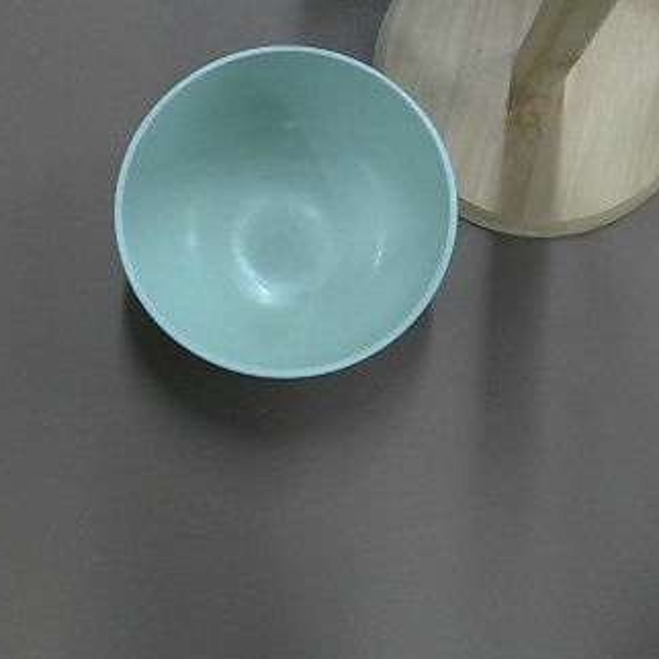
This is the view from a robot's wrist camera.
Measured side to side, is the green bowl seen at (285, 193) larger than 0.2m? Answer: no
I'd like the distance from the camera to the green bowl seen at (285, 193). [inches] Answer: Depth: 16.5in.
